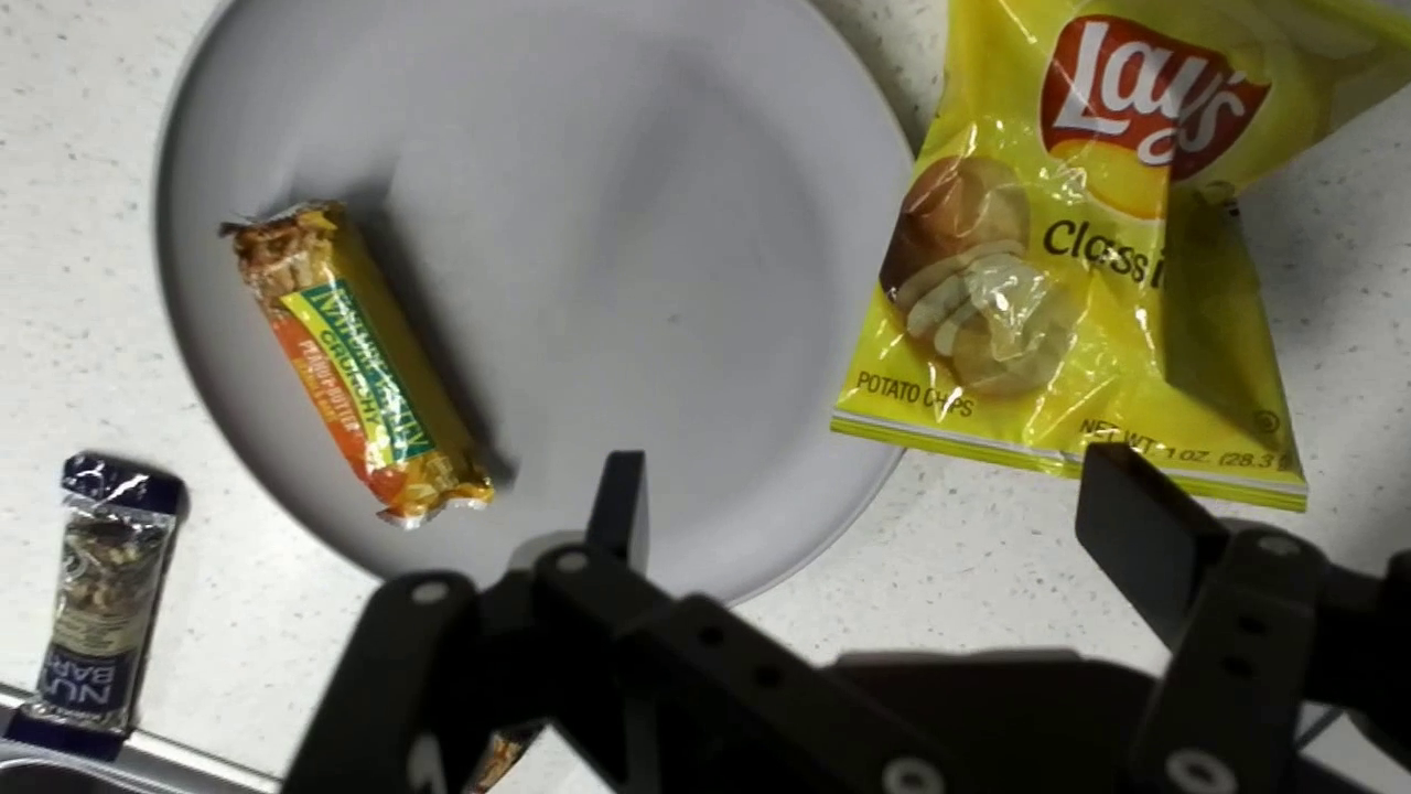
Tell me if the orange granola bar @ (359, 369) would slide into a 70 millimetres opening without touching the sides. Yep
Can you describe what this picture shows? A black robotic gripper hovers over a speckled white surface with a gray plate holding a wrapped granola bar, a yellow bag of Lay's chips beside the plate, and a nut bar off to the left.
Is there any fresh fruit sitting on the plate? No, just a wrapped bar.
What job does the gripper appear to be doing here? Probably moving packaged snacks to or from a plate.
